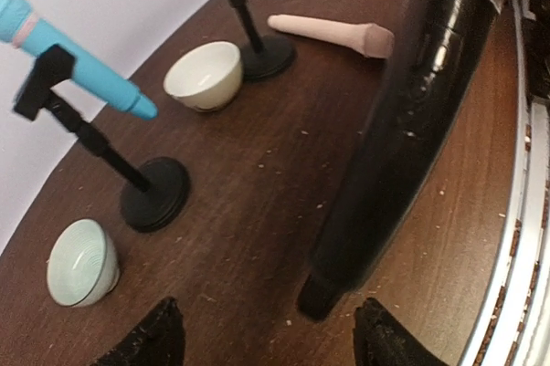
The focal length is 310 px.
1. If x increases rightward in the image, is the image x of the cream microphone near (370, 39) minus the image x of the smooth blue microphone near (16, 30) negative or positive?
positive
2. For a grab at the centre of this view, which way should the robot correct to get the smooth blue microphone near (16, 30), left or right?
left
3. Would a depth camera at this viewpoint give the smooth blue microphone near (16, 30) a greater depth reading than the cream microphone near (370, 39)?
no
